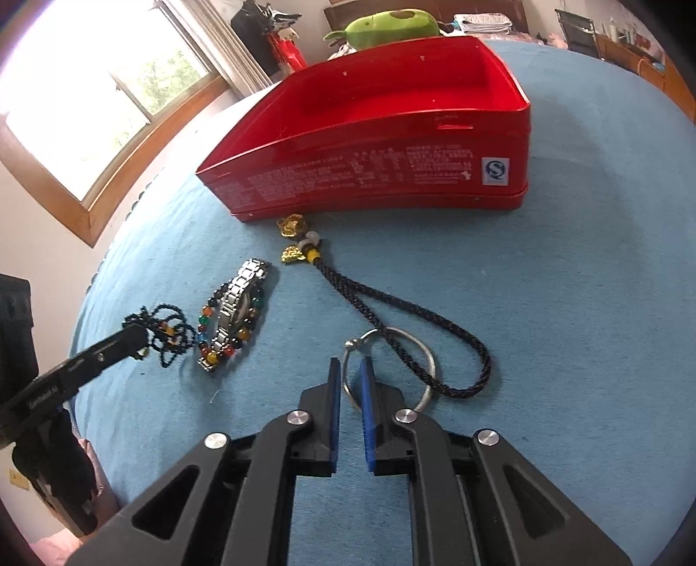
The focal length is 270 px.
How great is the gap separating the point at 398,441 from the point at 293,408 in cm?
8.0

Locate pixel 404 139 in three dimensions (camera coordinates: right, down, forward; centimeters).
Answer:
(3.0, -8.2, 11.9)

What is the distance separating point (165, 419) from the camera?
167 mm

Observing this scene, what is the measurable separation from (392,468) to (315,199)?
0.558ft

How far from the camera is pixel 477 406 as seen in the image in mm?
103

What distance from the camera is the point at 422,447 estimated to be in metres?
0.063

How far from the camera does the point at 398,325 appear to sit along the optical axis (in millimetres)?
135

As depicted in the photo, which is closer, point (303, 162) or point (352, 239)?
point (303, 162)

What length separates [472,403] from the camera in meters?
0.105

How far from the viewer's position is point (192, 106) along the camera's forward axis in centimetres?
118.3

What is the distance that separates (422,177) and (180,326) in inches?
7.74

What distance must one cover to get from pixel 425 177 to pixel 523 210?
0.066 metres

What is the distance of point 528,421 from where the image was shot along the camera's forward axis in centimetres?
9.0

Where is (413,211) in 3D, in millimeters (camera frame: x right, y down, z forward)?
(43, -55, 164)

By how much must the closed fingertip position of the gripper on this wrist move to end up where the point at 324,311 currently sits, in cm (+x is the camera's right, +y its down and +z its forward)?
(-1.5, -2.8, 2.7)

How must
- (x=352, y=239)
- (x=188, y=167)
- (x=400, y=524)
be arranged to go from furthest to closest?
1. (x=188, y=167)
2. (x=352, y=239)
3. (x=400, y=524)

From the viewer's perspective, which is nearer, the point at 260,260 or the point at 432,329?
the point at 432,329

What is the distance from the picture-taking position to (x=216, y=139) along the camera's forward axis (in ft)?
1.486

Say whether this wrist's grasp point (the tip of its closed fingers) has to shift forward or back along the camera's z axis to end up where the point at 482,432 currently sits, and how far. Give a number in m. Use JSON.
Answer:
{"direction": "back", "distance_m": 0.064}

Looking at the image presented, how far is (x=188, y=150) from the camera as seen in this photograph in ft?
1.777

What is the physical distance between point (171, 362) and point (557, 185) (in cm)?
33.1

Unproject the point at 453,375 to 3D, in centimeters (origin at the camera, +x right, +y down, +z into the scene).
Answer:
(4.9, 3.6, 11.4)

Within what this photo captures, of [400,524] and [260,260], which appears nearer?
[400,524]

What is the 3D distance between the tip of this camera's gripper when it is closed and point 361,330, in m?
0.023

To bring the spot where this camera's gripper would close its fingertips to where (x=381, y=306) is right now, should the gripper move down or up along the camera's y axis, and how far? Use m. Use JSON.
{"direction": "up", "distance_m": 0.031}

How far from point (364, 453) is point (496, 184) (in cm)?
15.8

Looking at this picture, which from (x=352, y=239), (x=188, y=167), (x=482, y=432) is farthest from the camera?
(x=188, y=167)
